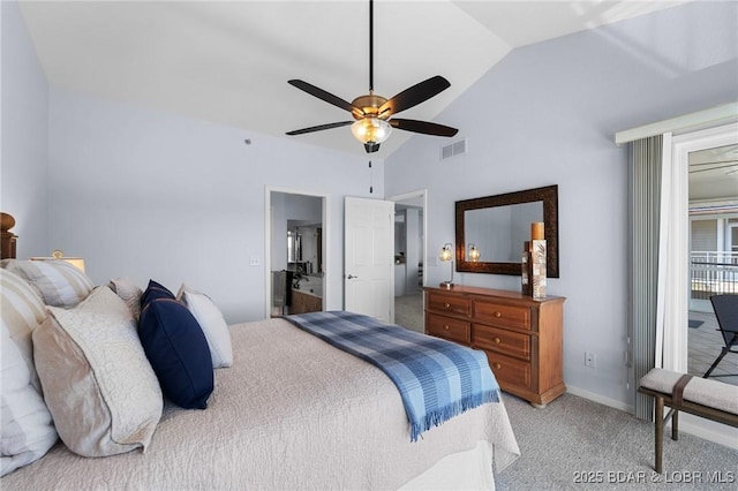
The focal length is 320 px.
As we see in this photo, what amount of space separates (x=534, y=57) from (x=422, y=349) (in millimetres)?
3082

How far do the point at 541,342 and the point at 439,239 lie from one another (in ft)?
5.96

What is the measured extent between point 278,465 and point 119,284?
1385mm

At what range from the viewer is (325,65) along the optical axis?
10.0 ft

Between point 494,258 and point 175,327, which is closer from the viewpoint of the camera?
point 175,327

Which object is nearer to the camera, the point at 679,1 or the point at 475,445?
the point at 475,445

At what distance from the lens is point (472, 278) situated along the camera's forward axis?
371cm

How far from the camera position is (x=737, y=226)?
217 cm

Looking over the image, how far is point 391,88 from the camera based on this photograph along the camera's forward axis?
3439 mm

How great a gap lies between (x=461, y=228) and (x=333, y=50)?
2322mm

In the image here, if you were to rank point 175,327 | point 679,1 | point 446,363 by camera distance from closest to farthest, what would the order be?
point 175,327 < point 446,363 < point 679,1

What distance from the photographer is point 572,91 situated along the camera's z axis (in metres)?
2.85

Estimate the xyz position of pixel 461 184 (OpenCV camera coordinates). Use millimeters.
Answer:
(1113, -726, 3818)

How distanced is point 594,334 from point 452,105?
2875 mm

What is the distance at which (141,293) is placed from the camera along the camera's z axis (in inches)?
72.1

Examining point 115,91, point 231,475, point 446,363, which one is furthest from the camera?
point 115,91

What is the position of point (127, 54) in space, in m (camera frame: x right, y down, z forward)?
(-2.00, -1.58, 2.64)

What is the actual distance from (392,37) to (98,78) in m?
2.64

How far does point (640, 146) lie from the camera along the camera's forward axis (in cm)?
238

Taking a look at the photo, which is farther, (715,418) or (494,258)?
(494,258)

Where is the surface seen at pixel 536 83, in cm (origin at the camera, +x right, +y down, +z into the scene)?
(163, -157, 309)

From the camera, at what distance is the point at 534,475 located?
6.01 ft

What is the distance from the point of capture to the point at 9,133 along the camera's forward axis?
1.81m
